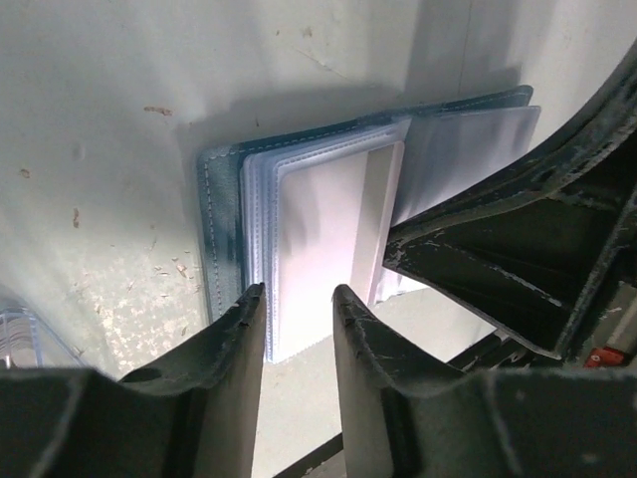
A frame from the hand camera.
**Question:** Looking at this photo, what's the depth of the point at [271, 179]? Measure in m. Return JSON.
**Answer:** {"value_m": 0.132}

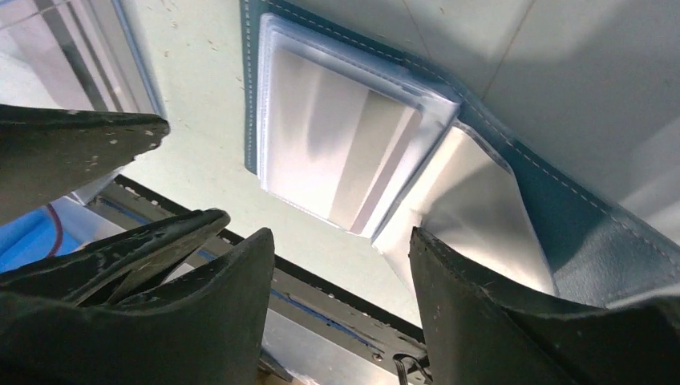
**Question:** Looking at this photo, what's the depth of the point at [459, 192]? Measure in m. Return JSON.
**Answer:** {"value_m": 0.123}

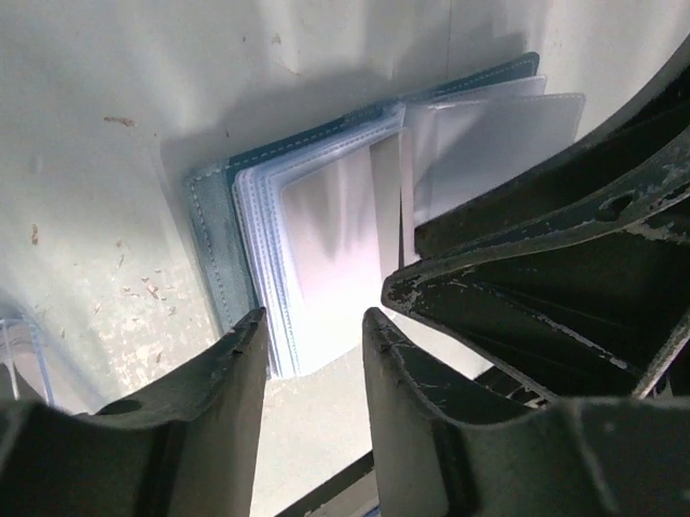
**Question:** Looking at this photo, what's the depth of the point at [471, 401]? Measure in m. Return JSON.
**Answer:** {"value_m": 0.076}

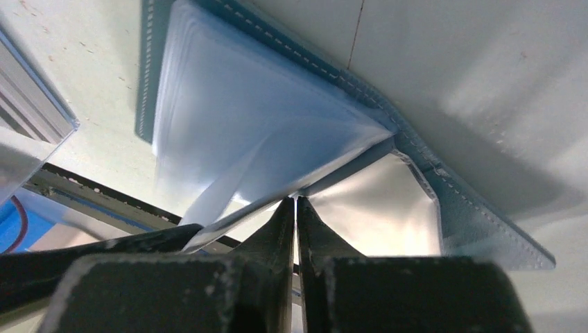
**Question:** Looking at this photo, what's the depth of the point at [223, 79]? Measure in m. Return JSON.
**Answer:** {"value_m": 0.097}

